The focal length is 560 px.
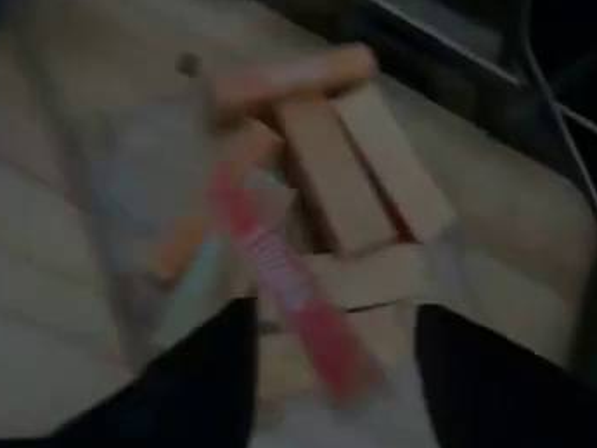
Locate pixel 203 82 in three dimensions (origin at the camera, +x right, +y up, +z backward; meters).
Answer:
(-0.045, 0.067, -0.264)

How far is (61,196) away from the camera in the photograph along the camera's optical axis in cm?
23.7

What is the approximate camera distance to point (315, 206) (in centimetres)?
24.3

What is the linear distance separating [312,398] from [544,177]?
173 millimetres

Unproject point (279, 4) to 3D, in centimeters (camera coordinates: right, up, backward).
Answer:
(-1.0, 10.9, -27.8)

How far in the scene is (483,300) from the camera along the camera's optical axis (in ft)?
0.90

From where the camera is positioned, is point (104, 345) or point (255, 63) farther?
point (255, 63)

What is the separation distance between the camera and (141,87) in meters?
0.26

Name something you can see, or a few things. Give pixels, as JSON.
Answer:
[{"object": "red-edged tan bar", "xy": [286, 286]}]

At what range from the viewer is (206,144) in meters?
0.26

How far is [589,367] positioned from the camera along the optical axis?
282mm

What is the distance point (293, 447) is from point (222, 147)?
135 mm

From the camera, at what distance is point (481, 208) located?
285 mm

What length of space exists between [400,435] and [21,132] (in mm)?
210

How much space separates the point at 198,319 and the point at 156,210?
0.05m

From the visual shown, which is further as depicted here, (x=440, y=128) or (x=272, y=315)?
(x=440, y=128)

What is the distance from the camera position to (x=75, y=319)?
23.0 centimetres
